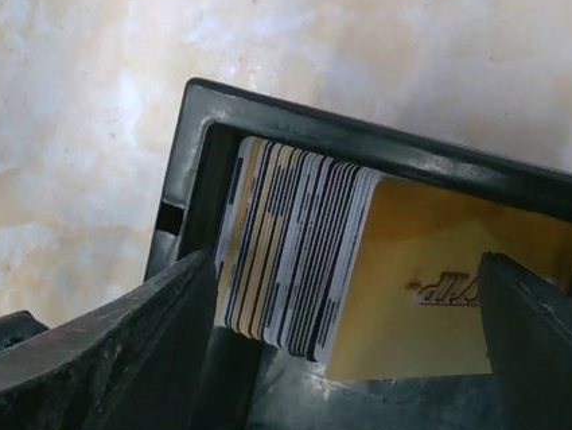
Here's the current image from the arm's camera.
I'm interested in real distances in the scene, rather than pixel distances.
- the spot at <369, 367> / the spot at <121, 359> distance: 3.1 in.
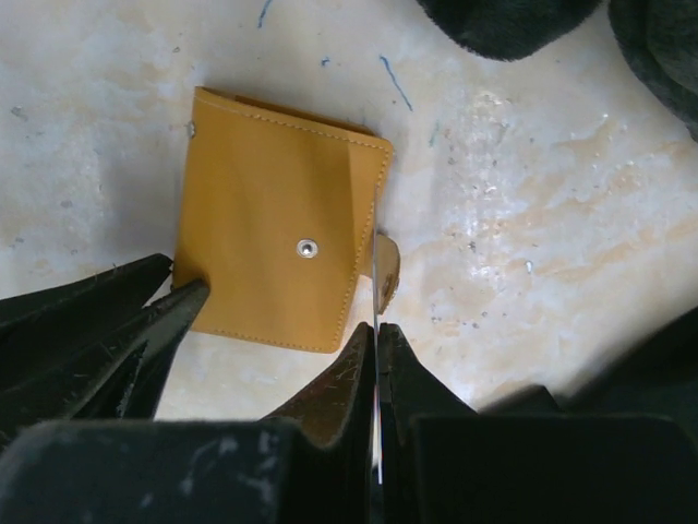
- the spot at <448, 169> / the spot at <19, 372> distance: 7.0 in.
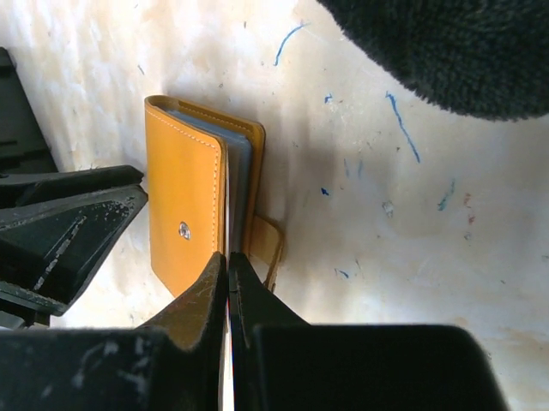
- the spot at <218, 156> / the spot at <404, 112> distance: 2.6 in.
